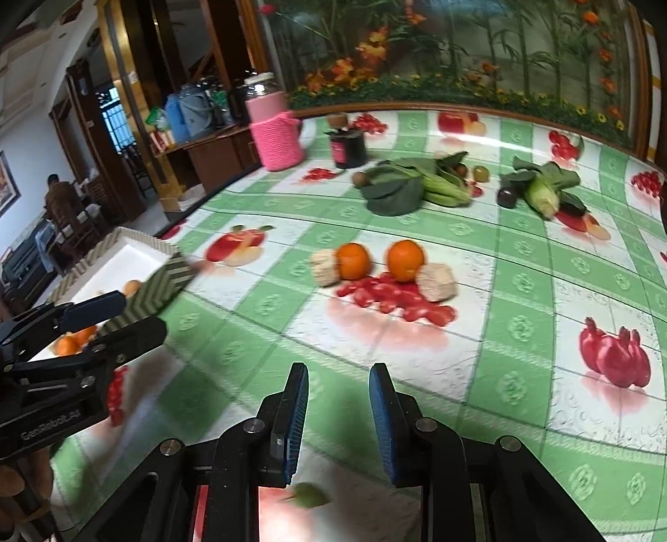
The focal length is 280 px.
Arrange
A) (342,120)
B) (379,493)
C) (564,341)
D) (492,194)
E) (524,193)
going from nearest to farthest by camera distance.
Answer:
(379,493) < (564,341) < (524,193) < (492,194) < (342,120)

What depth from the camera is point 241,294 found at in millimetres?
246

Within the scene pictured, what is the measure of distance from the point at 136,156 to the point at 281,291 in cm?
455.1

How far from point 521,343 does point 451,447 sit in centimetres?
13.7

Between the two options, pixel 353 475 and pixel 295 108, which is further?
pixel 295 108

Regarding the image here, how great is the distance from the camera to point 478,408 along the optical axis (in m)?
0.133

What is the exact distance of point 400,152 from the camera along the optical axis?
0.460 m

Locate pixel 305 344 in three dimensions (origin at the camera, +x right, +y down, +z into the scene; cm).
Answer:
(-2.0, 5.2, 19.3)

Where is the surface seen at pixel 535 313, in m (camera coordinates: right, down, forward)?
(0.155, 0.028, 0.172)

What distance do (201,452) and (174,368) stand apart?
15.9 cm

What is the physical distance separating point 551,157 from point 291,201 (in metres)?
0.441

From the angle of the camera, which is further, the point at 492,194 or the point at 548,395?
the point at 492,194

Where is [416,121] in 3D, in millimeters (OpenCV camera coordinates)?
(155, -288, 459)

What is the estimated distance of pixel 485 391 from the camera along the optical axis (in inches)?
5.50

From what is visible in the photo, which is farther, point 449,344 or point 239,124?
point 239,124

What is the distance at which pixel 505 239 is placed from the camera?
0.788 feet

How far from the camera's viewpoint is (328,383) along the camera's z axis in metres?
0.166

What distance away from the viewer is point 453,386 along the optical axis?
14.7cm

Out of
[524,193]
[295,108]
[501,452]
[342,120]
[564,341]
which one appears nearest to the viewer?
[501,452]

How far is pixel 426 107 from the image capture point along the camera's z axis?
962mm

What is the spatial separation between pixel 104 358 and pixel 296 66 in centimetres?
151.8

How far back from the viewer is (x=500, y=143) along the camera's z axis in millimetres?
388

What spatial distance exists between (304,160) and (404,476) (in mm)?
533
